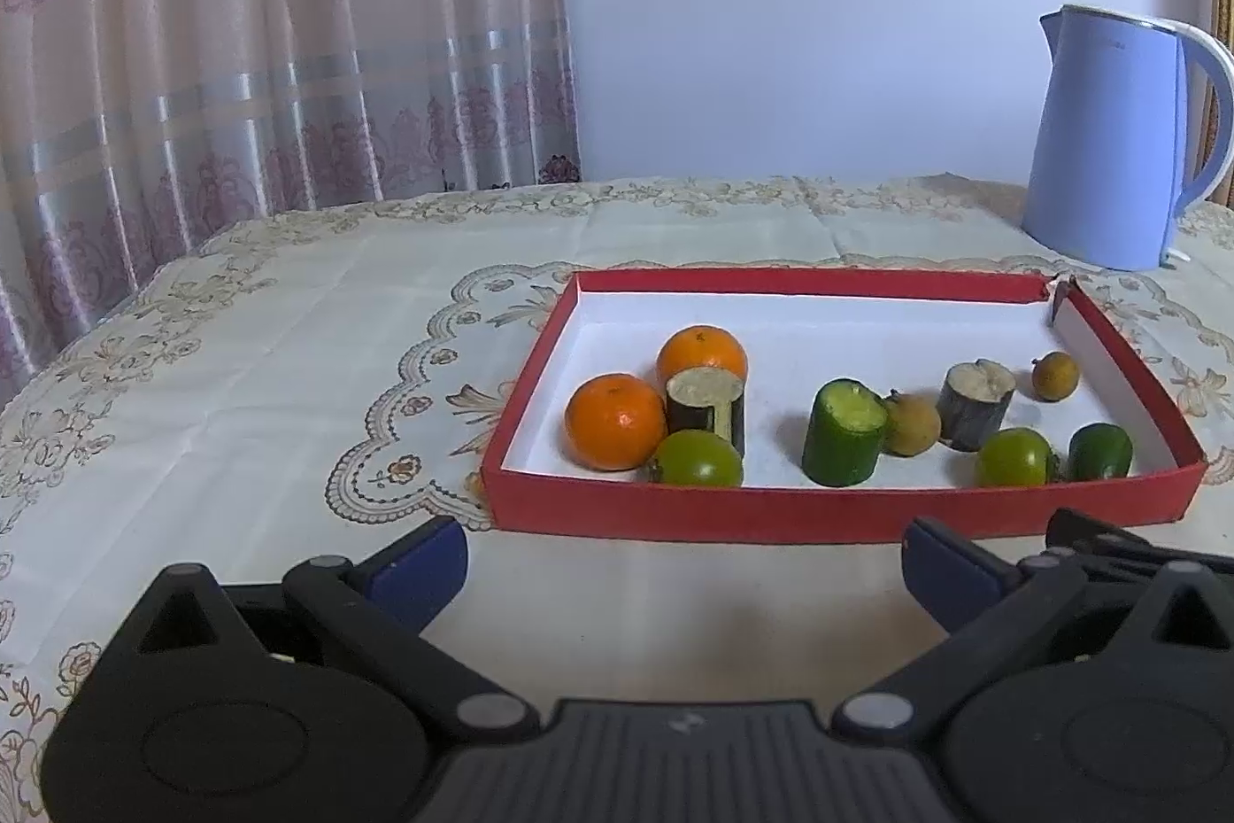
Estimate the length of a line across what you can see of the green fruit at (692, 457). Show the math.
Actual span ≈ 3.4 cm
Edge pixels: (653, 456), (741, 459)
Apparent span = √((741 - 653)² + (459 - 456)²) = 88 px
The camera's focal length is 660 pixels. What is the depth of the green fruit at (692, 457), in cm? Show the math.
Depth = focal length × actual span / apparent span = 660 × 3.4 / 88 = 25.5 cm
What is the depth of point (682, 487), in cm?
23.1
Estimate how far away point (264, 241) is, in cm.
58.4
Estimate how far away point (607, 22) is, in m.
1.201
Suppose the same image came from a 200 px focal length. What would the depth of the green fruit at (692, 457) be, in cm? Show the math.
Depth = focal length × actual span / apparent span = 200 × 3.4 / 88 = 7.7 cm
